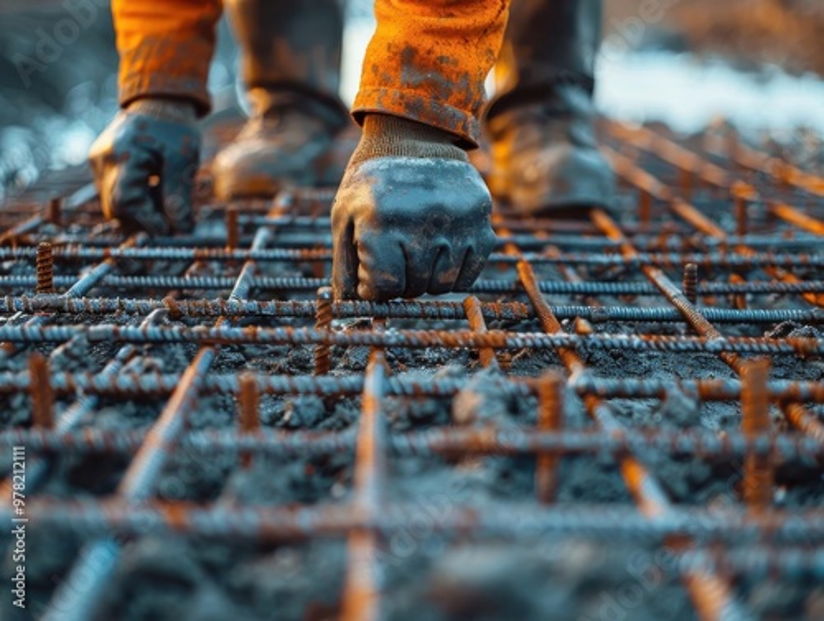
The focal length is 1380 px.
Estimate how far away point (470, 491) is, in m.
0.744
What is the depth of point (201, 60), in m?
1.273
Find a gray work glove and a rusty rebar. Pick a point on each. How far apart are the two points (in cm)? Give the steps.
Gray work glove: pixel (409, 214), depth: about 96.0 cm
Rusty rebar: pixel (752, 427), depth: about 76.5 cm
Gap across the image: about 23.1 cm
Depth gap = 96.0 - 76.5 = 19.5 cm
Straight-line distance = sqrt(gap across the image^2 + depth gap^2) = sqrt(23.1^2 + 19.5^2) = 30.2 cm
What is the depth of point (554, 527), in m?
0.690
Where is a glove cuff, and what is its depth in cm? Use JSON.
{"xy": [404, 140], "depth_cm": 100.8}
